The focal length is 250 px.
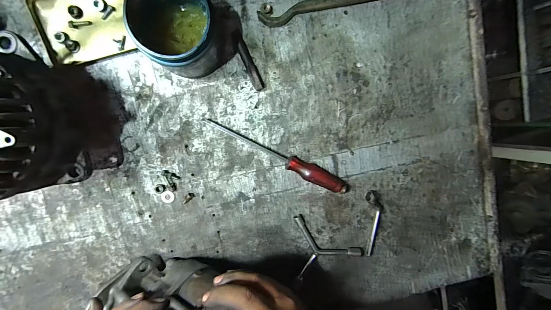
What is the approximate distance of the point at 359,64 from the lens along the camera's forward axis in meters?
0.38

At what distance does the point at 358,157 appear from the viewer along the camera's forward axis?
40.2 centimetres

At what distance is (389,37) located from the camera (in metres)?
0.38

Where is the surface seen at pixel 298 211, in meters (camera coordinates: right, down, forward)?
(0.036, 0.090, 0.404)

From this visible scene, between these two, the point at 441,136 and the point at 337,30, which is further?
the point at 441,136

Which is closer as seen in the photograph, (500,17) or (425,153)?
(425,153)

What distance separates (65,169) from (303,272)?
0.36 meters

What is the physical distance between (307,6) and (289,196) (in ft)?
0.91

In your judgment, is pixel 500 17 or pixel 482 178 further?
pixel 500 17

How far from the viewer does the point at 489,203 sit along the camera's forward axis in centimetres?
43.9

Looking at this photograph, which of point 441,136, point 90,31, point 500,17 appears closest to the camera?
point 90,31

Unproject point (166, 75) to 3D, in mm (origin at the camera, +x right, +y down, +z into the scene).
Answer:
(-155, -113, 359)

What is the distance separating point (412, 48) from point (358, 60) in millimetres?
86

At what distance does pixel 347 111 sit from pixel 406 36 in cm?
14.3

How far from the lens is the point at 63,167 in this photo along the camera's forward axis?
296mm

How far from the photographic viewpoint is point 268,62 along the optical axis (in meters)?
0.37

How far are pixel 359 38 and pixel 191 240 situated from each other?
40.1cm

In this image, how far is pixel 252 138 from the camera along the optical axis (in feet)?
1.25

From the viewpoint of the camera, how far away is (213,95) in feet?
1.21

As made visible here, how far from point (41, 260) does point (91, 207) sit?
0.11 metres

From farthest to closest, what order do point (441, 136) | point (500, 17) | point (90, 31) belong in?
point (500, 17) → point (441, 136) → point (90, 31)

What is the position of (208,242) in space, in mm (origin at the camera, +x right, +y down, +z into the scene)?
(-105, 138, 398)

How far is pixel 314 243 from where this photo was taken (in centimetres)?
41.2
